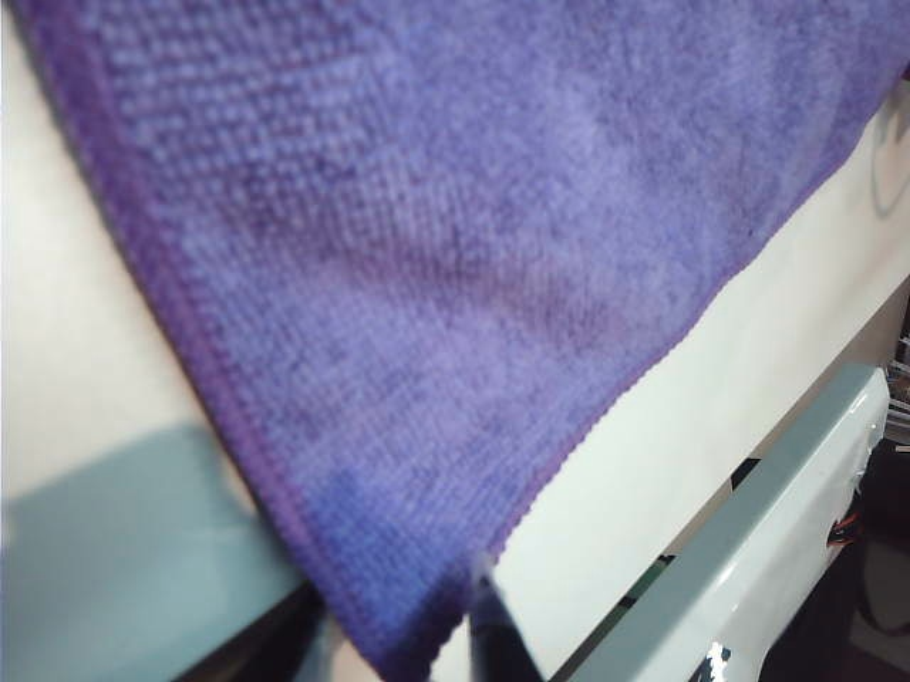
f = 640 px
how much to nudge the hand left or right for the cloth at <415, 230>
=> right: 2 millimetres
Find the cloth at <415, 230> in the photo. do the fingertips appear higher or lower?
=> lower
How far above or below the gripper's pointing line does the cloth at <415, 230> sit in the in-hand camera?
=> up: 50 millimetres
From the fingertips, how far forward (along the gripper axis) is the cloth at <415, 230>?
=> about 18 millimetres
